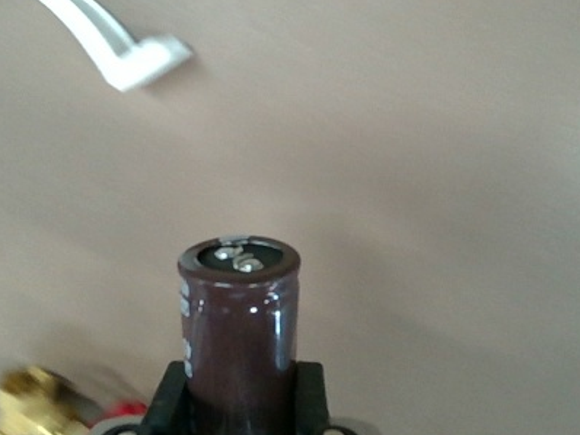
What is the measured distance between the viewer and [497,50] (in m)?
0.217

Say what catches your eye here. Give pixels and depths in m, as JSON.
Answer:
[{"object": "electrolytic capacitor", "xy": [239, 377], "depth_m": 0.140}]

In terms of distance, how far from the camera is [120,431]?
12.1 centimetres

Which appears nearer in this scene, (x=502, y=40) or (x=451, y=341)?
(x=502, y=40)

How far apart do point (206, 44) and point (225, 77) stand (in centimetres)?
1.5

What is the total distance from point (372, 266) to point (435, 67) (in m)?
0.086

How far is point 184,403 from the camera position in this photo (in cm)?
14.5

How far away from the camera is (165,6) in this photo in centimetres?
22.3

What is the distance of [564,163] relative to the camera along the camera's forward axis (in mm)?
226

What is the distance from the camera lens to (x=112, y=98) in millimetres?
234

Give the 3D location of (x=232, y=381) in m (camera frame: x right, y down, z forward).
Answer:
(-0.014, 0.041, 0.141)

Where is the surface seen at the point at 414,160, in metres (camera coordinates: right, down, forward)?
(0.051, -0.023, 0.231)

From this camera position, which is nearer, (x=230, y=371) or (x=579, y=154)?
(x=230, y=371)

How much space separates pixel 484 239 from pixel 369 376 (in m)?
0.080

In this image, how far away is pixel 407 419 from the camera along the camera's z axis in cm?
26.2

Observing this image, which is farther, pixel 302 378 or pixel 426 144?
pixel 426 144

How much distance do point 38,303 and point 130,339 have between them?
0.153ft

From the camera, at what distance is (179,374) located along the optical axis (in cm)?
15.2
